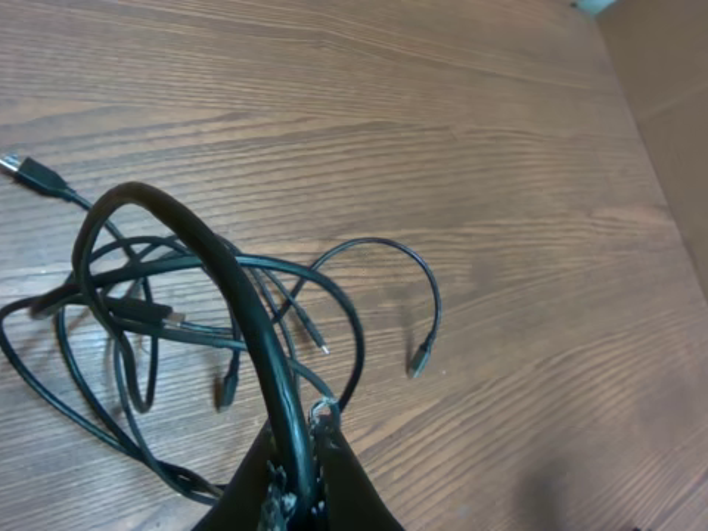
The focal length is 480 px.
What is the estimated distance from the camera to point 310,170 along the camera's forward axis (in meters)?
0.437

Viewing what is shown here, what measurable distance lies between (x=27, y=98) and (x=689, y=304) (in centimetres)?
91.5

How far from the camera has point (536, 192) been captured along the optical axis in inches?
25.22

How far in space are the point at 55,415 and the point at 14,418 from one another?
0.071 feet

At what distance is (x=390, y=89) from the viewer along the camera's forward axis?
532mm

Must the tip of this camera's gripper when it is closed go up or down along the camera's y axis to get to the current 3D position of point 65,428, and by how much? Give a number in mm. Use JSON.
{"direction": "down", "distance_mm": 65}

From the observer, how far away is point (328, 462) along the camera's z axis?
71 millimetres

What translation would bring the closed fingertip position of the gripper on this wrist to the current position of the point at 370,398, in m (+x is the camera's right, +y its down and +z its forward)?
(0.023, 0.078, 0.311)

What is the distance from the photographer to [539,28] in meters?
0.784

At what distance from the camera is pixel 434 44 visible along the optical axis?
60.7 centimetres

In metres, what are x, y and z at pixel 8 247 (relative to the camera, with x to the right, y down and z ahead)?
(-0.217, -0.012, 0.280)

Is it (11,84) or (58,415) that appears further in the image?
(11,84)

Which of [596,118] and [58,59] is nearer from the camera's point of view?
[58,59]

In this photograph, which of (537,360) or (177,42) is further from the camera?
(537,360)

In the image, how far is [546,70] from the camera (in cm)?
75.6

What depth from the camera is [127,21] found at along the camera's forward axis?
37.1 cm

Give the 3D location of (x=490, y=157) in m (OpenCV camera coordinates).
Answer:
(0.165, -0.133, 0.605)

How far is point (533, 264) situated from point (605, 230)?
0.196 metres

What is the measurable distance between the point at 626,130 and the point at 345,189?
63.7cm

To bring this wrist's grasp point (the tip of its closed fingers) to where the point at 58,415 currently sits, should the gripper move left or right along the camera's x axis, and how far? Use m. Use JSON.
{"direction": "left", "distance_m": 0.168}

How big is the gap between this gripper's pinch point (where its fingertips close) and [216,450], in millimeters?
259

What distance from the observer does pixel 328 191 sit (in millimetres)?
442

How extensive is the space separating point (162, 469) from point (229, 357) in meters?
0.086

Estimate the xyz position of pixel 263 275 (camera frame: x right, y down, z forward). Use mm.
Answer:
(-73, 8, 380)

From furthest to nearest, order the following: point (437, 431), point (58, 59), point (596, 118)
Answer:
point (596, 118)
point (437, 431)
point (58, 59)

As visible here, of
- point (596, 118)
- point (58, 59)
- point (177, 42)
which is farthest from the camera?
point (596, 118)

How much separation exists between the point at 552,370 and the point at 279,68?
1.426 ft
